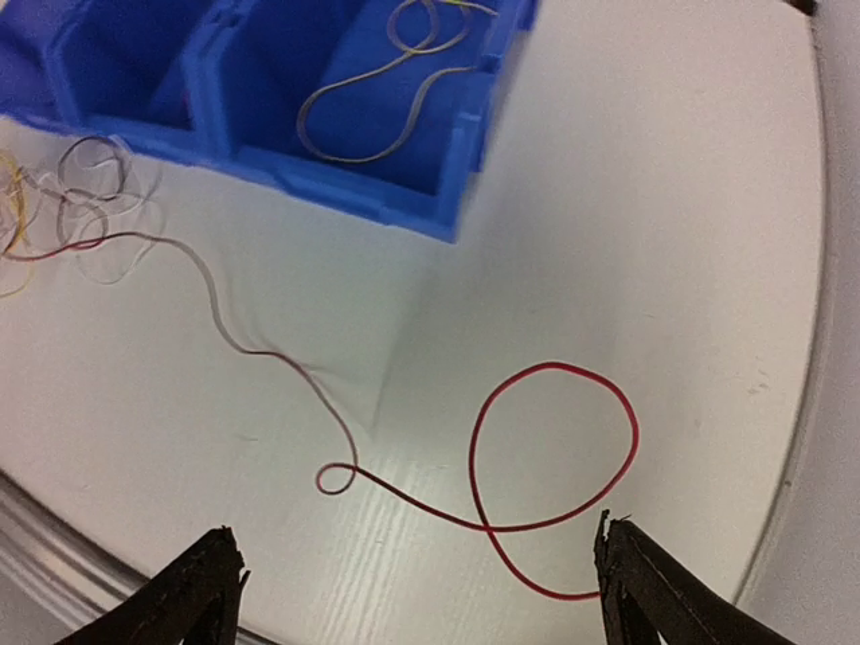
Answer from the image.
Input: In gripper coordinates, how is the three-part blue bin at pixel x=202, y=81 offset from the fingertips, in inches?
Output: left by 4.6, up by 4.5, forward by 7.3
